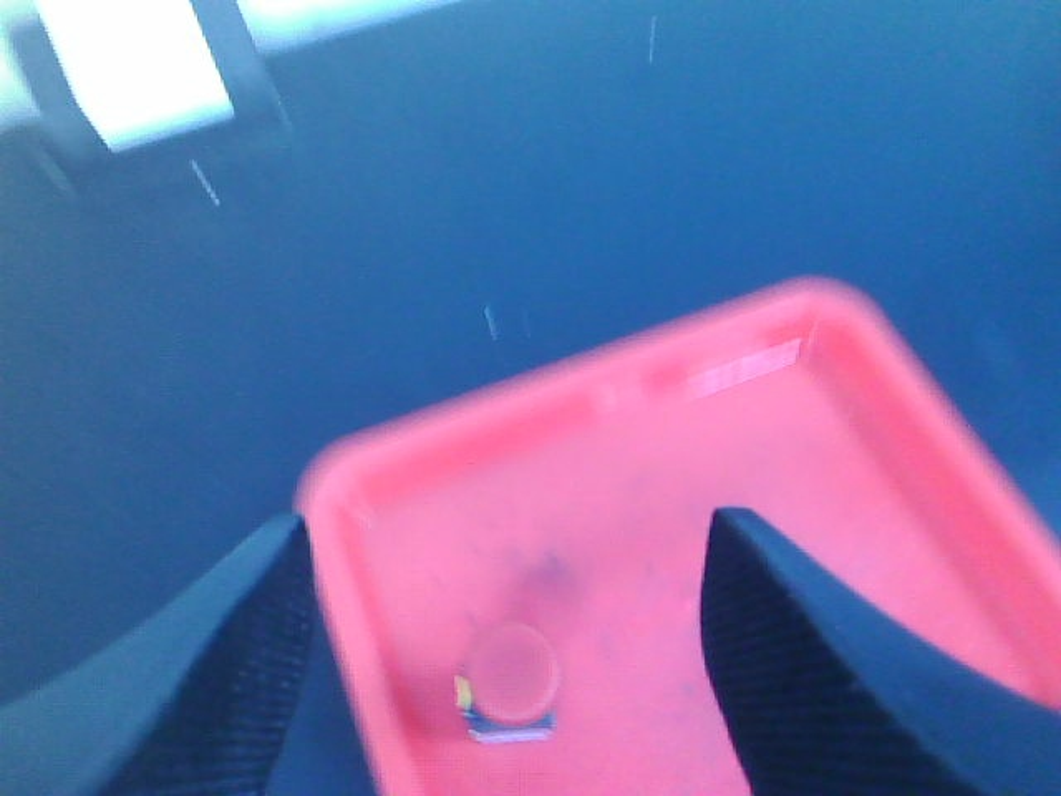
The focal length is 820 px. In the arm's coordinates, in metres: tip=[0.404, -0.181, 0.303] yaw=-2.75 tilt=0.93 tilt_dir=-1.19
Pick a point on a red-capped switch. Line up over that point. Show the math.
Red-capped switch: pixel (511, 680)
Where the gripper would land: (489, 770)
Error right in the image ≈ 0.008 m
Error up in the image ≈ 0.025 m
Image right, in the arm's axes = (cos(yaw), sin(yaw)) = (cos(-2.75), sin(-2.75)) = (-0.924, -0.382)
Image up, in the arm's axes = (-sin(yaw), cos(yaw)) = (0.382, -0.924)
Move = error right · image right + error up · image up = 0.008 · (-0.924, -0.382) + 0.025 · (0.382, -0.924) = (0.002, -0.026) m
Goal = tip + move = (0.404, -0.181) + (0.002, -0.026) = (0.406, -0.207) m
Length of the move = √(0.002² + (-0.026)²) = 0.026 m
Lined up before the move (within 0.02 m)? 0.026 ≥ 0.02, so no
